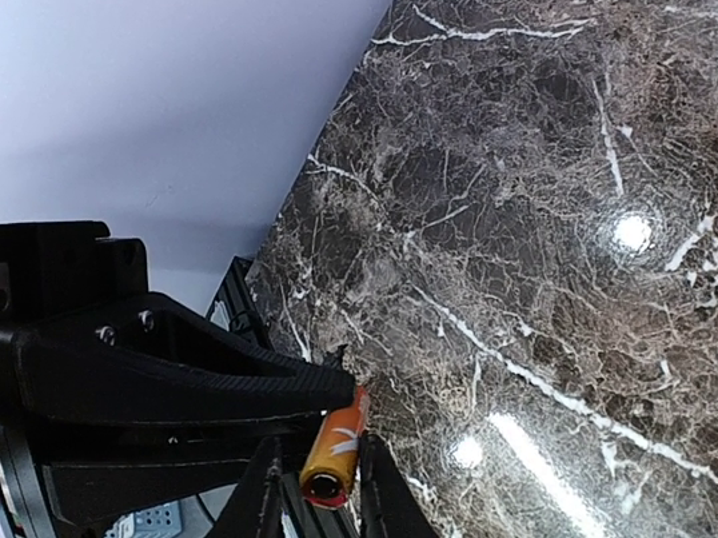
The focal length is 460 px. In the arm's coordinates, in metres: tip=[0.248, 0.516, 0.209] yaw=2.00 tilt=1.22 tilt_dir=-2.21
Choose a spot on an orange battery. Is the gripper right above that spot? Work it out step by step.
Orange battery: at (328, 470)
Spot straight below the gripper: (610, 426)
Error right in the image ≈ 0.016 m (as if seen from straight overhead; perspective puts the point's pixel left of the landing spot)
Error up in the image ≈ -0.004 m
Image right, in the arm's axes = (cos(yaw), sin(yaw)) = (cos(2.00), sin(2.00)) = (-0.416, 0.909)
Image up, in the arm's axes = (-sin(yaw), cos(yaw)) = (-0.909, -0.416)
Move = error right × image right + error up × image up = 0.016 × (-0.416, 0.909) + (-0.004) × (-0.909, -0.416) = (-0.003, 0.016) m
New position = tip + move = (0.248, 0.516) + (-0.003, 0.016) = (0.245, 0.532) m
Length of the move = √((-0.003)² + 0.016²) = 0.016 m
Lined up (within 0.02 m)? 0.016 < 0.02, so yes
